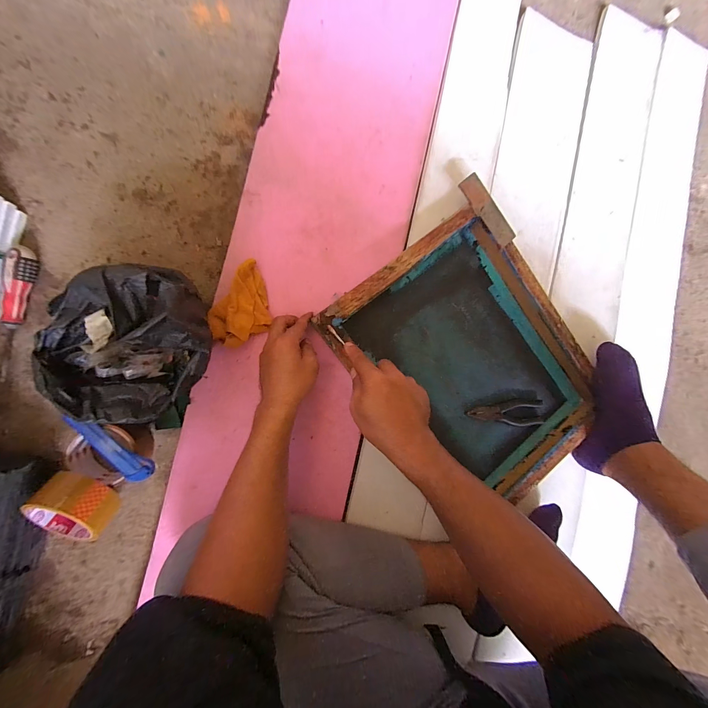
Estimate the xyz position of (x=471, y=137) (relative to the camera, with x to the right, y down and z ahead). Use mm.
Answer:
(204, -376, 546)

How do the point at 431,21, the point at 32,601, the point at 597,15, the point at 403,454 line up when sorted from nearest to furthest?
the point at 403,454 → the point at 32,601 → the point at 431,21 → the point at 597,15

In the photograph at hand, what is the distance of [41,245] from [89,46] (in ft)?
0.981

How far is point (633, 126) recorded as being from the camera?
59.9cm

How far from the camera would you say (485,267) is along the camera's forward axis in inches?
21.69

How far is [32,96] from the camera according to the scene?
43.8cm

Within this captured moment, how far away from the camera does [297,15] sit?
0.486 meters

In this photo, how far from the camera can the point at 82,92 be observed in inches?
17.89

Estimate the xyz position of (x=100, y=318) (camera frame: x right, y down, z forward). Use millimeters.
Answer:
(-255, -36, 316)

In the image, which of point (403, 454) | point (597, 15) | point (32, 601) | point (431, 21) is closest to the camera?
point (403, 454)

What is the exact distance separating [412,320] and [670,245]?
560 mm

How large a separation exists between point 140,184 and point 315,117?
28.7cm

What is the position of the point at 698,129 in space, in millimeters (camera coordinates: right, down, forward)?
(691, -449, 629)

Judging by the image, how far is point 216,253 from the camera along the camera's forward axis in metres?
0.491

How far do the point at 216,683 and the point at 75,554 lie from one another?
0.327 meters

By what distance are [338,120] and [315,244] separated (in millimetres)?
206

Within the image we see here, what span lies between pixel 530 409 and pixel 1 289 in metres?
0.817

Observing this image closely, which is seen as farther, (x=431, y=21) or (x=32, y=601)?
(x=431, y=21)

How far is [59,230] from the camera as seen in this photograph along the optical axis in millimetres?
448

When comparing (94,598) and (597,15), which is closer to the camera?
(94,598)

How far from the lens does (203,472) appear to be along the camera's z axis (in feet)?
1.514

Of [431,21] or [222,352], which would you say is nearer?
[222,352]

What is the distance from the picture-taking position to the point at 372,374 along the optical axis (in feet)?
1.230
